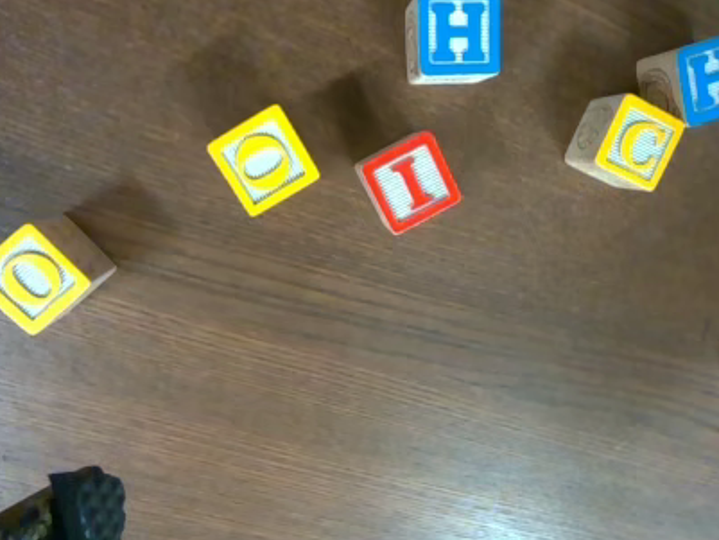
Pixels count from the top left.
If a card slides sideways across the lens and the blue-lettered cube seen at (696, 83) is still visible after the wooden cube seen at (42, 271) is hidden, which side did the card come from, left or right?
Left.

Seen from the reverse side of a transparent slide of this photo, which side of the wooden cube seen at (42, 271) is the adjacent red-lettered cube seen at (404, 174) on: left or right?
Left.

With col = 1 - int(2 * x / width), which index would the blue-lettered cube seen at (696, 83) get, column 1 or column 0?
Column 0.

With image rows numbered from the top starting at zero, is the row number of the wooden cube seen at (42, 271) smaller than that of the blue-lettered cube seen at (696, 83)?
No.

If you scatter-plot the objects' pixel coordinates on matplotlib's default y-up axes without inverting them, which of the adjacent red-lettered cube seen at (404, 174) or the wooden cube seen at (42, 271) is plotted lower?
The adjacent red-lettered cube.

